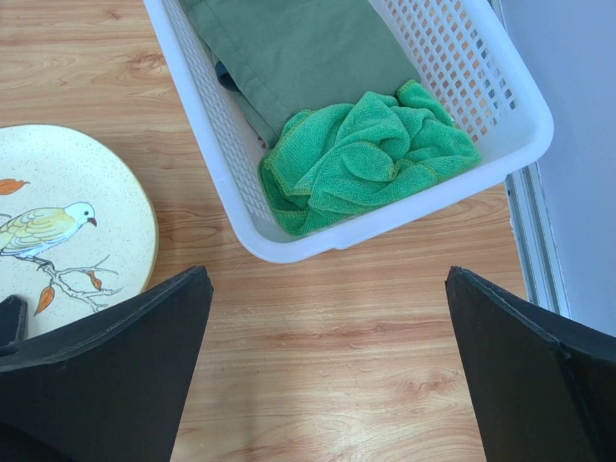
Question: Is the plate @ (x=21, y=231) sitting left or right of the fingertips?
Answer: Left, as far as I can tell.

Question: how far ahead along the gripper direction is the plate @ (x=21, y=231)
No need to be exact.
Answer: Something like 12cm.

